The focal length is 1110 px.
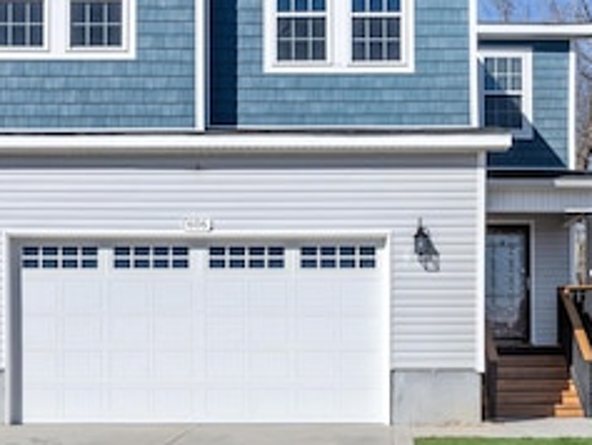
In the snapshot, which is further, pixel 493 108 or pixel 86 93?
pixel 493 108

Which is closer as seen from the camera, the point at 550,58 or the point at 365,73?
the point at 365,73

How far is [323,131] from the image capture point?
47.5 ft

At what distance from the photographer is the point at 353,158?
14.3m

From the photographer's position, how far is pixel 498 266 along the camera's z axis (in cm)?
1889

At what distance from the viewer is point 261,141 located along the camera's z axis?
46.1 ft

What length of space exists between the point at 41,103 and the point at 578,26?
30.1 feet

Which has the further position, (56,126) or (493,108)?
(493,108)

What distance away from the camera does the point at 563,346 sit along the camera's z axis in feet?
57.1

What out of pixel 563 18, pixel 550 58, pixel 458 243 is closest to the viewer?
pixel 458 243

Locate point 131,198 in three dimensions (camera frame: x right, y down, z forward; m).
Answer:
(-2.10, -0.30, 14.34)

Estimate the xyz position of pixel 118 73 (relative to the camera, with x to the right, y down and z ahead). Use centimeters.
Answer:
(-230, -193, 1462)

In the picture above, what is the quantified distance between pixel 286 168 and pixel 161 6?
106 inches

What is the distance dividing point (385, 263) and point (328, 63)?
2.88 meters

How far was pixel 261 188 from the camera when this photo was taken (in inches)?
564

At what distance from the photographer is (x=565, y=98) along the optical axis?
61.2 feet

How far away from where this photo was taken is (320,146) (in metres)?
14.1

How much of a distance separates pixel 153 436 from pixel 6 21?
579cm

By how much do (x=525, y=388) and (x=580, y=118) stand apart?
53.9 ft

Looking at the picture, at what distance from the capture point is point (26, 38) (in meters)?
14.7

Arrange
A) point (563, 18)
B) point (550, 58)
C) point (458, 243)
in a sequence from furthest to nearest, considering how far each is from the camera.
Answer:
point (563, 18) → point (550, 58) → point (458, 243)

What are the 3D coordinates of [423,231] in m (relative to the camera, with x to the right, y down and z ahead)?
(1.63, 0.11, 14.09)

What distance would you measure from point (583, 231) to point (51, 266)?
1134 cm
